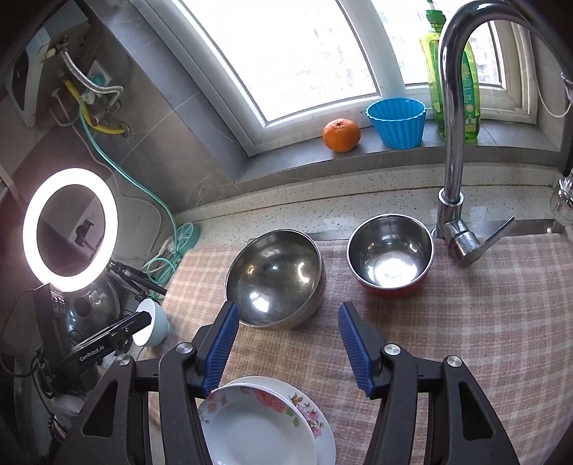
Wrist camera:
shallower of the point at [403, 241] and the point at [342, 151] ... the point at [403, 241]
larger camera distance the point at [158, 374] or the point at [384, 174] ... the point at [384, 174]
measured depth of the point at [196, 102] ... 40 cm
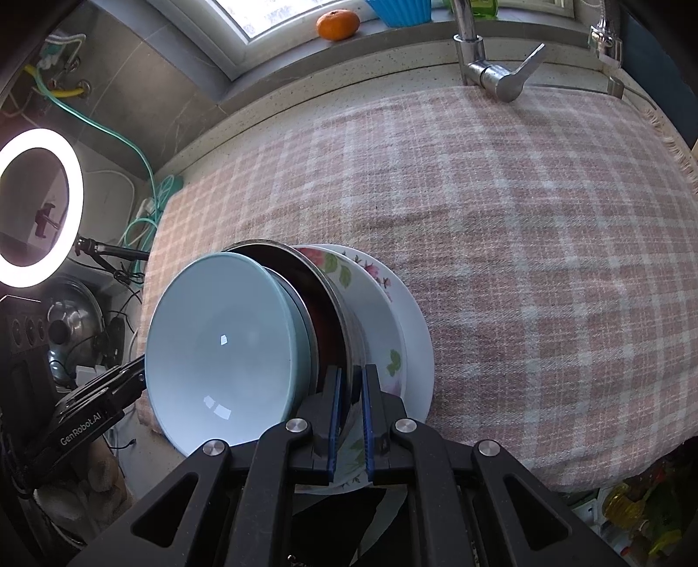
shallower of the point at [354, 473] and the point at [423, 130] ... the point at [354, 473]
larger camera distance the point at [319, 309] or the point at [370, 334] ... the point at [370, 334]
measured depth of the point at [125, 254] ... 39 cm
